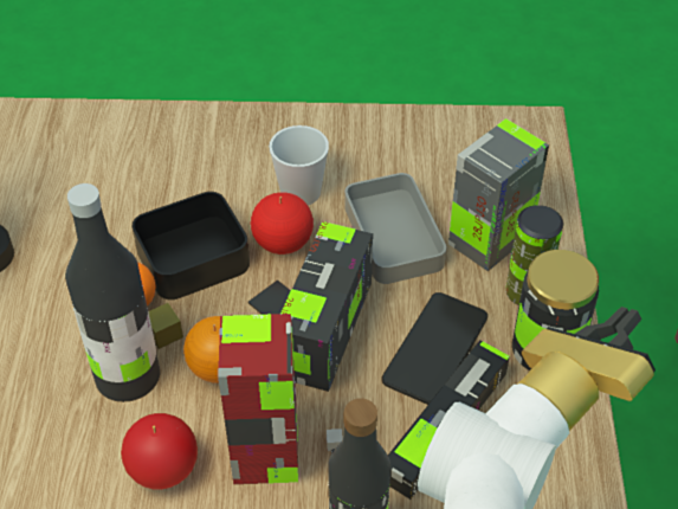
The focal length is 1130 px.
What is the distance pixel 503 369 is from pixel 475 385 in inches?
1.99

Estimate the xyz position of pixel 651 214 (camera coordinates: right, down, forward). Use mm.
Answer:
(686, -87, 2471)

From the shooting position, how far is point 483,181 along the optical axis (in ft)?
4.337

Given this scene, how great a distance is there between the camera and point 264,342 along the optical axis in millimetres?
1094

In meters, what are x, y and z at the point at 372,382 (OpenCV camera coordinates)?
(0.038, 0.149, 1.309)

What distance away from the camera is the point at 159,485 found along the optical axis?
118.3cm

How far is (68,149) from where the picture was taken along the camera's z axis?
1.566m

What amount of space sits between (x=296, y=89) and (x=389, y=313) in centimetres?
146.0

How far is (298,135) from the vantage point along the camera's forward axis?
1.478 m

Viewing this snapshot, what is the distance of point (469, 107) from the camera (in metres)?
1.623

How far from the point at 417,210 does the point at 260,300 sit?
250mm

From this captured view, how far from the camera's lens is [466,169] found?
1.333m

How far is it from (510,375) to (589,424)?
0.106m

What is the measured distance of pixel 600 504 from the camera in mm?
1205

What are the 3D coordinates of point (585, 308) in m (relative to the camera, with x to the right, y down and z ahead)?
(0.268, 0.059, 1.224)

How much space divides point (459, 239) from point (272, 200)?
24.1cm

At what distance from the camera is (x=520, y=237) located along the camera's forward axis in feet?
4.265
